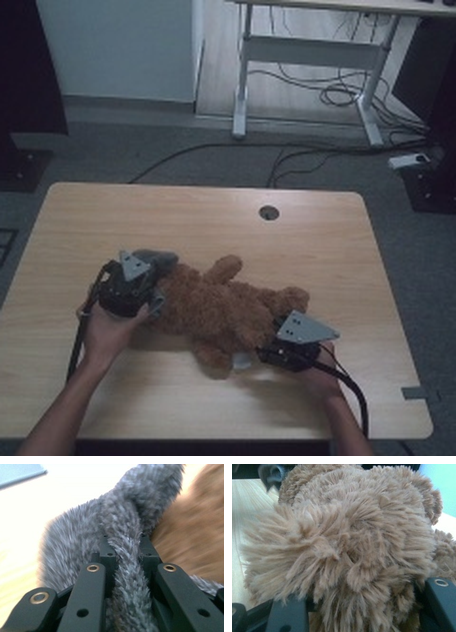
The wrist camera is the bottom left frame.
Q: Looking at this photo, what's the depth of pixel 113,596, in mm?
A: 84
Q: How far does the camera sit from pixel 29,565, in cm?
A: 22.6
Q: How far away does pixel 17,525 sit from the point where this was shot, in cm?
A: 28.0
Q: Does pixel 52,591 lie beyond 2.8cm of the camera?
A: Yes.
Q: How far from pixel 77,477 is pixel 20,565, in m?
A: 0.236
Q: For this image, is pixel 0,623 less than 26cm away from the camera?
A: Yes.
